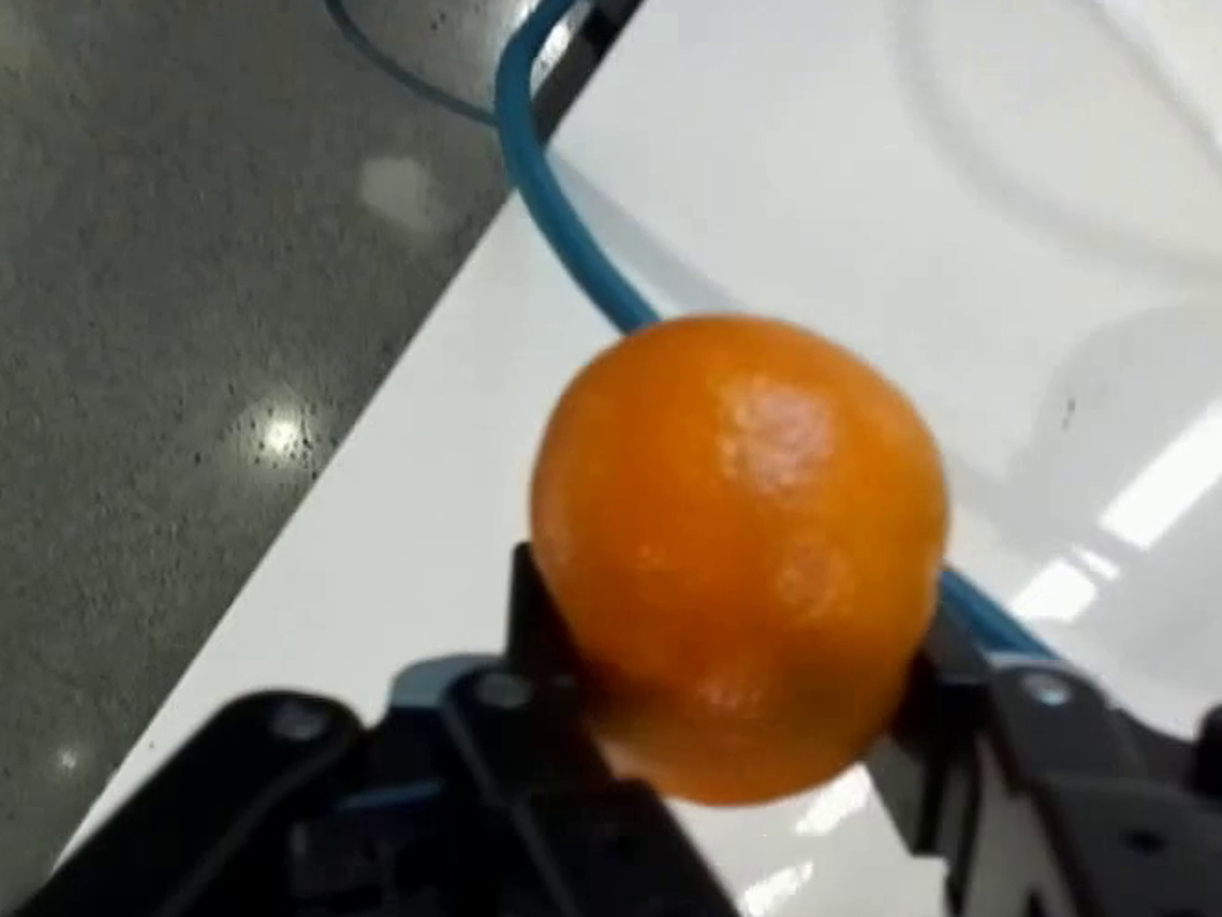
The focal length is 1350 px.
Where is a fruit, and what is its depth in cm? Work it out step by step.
Pixel: (743, 519)
Edges: (739, 315), (739, 805)
Apparent size = 805 - 315 = 490 px
Actual size ≈ 5.6 cm
Distance from the camera = focal length × actual size / apparent size = 1350 × 5.6 / 490 = 15.4 cm
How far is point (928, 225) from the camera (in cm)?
28.2
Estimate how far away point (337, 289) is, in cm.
115.6
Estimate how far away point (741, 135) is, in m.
0.288
